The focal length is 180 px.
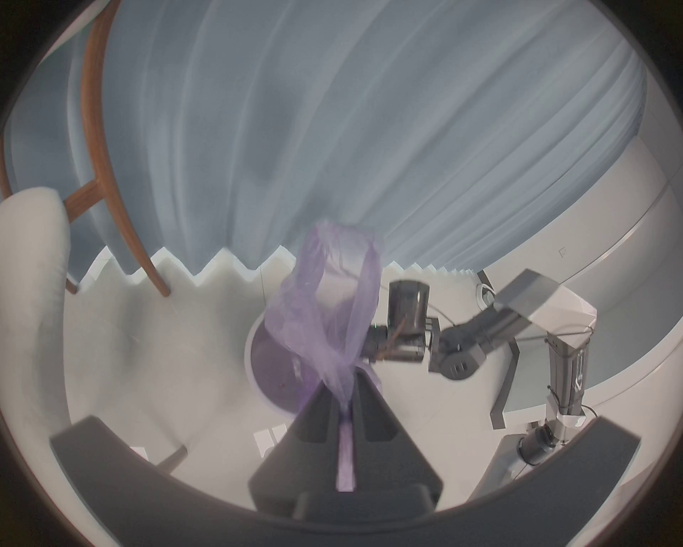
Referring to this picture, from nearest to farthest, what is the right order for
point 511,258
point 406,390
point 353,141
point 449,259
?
1. point 353,141
2. point 406,390
3. point 449,259
4. point 511,258

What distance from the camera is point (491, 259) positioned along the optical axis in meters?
1.43

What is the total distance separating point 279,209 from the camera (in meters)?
0.39

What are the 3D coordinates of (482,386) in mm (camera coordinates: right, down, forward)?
(897, 725, 900)

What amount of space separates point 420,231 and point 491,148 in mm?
393

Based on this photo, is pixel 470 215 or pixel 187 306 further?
pixel 470 215

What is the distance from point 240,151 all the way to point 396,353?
45.0 centimetres

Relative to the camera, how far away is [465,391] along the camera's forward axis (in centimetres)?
80.1

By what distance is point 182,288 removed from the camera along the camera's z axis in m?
0.43

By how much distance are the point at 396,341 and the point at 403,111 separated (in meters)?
0.43

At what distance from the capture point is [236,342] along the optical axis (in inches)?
17.76

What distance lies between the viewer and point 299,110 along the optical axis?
21.8 centimetres

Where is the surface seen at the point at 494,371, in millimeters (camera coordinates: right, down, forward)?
(1159, 743, 1062)

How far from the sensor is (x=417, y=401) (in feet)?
2.09

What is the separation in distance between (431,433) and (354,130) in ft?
3.51

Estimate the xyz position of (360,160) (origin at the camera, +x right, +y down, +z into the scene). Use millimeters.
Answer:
(39, -260, 382)

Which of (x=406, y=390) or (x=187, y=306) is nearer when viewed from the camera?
(x=187, y=306)

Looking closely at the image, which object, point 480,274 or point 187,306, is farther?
point 480,274

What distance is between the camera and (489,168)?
0.45 m

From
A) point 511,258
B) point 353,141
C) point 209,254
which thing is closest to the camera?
point 353,141

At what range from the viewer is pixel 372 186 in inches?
16.79

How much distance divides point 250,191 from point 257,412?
53.9 cm

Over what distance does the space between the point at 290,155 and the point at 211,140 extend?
0.14 meters
